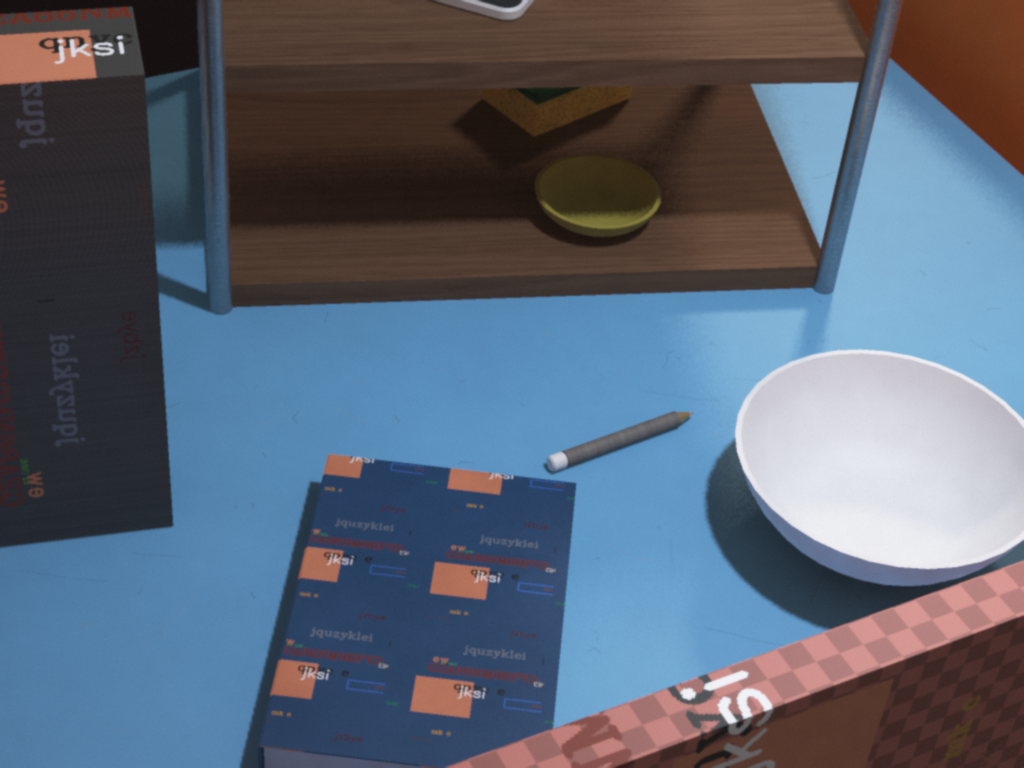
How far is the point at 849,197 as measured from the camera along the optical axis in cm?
115.7

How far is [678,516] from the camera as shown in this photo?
1049mm

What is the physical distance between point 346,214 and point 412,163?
7.2 centimetres

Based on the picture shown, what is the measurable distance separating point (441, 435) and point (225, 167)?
0.642ft

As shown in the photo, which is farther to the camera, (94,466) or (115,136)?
(94,466)

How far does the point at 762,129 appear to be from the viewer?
1311 millimetres

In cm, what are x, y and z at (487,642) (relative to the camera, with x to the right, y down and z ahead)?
(-1.2, 12.8, 94.0)

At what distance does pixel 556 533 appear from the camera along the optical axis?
1.000 m

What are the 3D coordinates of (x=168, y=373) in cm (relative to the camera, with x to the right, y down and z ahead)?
(-20.0, -0.6, 110.5)

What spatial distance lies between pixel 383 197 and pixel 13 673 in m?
0.421

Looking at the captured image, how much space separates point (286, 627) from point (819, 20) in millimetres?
483

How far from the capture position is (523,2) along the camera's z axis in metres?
1.100

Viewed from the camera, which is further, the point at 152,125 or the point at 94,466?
the point at 152,125

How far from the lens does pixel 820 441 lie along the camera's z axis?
108.3cm

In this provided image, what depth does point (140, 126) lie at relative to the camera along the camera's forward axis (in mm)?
844

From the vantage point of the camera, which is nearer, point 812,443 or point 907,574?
point 907,574

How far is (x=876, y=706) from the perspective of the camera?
621 millimetres

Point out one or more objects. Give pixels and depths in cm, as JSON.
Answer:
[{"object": "pen", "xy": [616, 440], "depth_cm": 107.9}]
